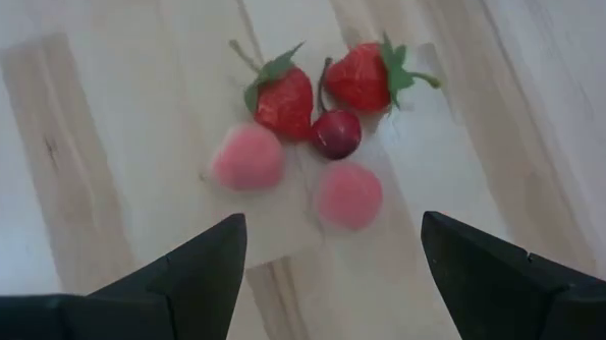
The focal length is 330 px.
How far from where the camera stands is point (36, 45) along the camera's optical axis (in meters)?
0.175

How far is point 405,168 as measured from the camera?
0.169 metres

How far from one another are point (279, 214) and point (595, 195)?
162 mm

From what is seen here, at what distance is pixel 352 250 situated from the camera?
166 mm

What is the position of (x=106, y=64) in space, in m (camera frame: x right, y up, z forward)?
(-0.105, 0.056, 0.174)

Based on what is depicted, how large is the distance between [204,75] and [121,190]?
0.240ft

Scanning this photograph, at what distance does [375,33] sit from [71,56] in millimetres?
163

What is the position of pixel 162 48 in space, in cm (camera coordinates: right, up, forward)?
(-7.5, 6.5, 17.5)

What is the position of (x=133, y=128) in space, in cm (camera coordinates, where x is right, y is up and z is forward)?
(-8.8, 2.2, 17.1)

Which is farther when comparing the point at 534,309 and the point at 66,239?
the point at 66,239

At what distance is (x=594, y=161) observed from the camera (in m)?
0.169

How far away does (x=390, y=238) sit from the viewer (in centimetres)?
16.6

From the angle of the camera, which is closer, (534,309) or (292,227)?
(534,309)

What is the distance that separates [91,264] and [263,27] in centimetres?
15.1

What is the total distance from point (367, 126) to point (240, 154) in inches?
2.68

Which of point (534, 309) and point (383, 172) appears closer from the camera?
point (534, 309)

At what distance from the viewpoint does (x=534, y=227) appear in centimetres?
16.6

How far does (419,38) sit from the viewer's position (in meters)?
0.174

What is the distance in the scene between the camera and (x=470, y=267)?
0.265 feet

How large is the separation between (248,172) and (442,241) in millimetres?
84

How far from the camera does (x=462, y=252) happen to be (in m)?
0.083
